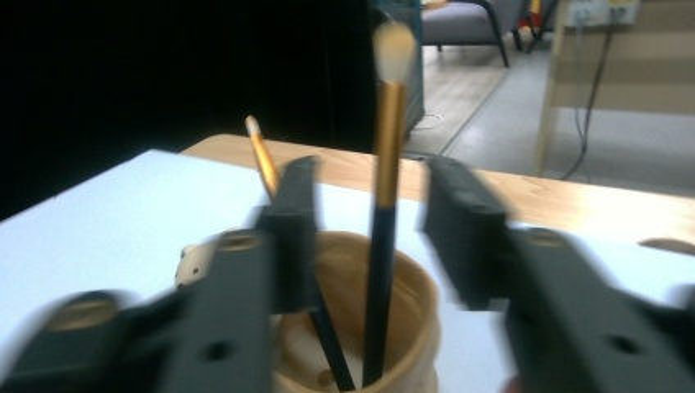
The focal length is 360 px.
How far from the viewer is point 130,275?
0.27 m

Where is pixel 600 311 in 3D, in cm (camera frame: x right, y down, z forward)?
(4.0, 1.8, 5.6)

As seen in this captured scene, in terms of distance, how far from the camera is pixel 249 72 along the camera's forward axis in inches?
50.05

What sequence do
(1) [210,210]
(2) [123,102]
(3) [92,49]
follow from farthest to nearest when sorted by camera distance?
1. (2) [123,102]
2. (3) [92,49]
3. (1) [210,210]

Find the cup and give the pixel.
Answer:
(415, 320)

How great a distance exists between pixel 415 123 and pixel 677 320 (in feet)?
6.72

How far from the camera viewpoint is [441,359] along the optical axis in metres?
0.18

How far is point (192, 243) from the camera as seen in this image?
0.948ft

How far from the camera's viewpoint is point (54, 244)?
314 millimetres

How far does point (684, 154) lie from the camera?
1.53 m

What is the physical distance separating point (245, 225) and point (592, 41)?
1294mm

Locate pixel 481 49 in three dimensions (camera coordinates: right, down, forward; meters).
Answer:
(1.335, -1.458, 3.531)

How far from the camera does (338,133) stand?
1.42m

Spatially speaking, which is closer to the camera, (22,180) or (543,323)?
(543,323)

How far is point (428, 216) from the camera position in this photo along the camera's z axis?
0.336ft

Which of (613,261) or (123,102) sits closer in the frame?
(613,261)

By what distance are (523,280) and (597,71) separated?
1391 millimetres

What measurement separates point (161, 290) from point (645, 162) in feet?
6.27
